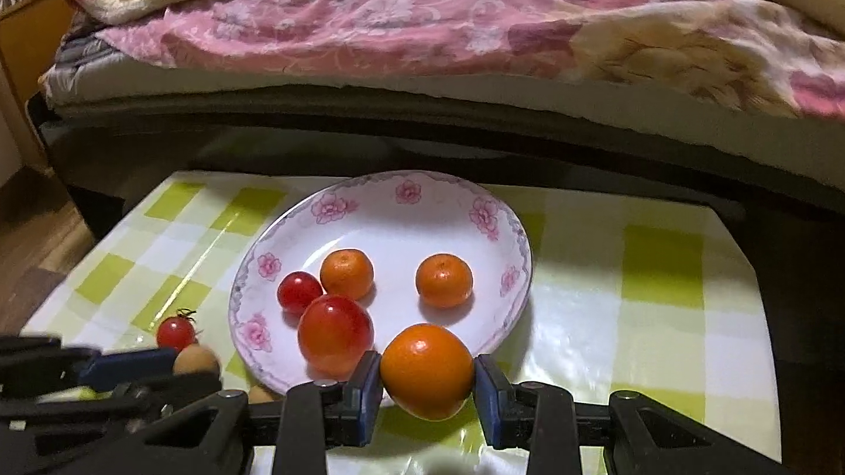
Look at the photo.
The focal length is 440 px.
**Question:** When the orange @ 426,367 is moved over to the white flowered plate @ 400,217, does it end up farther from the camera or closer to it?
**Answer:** farther

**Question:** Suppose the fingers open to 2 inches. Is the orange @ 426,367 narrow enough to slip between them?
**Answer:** Yep

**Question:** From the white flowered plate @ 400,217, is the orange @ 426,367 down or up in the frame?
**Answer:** down

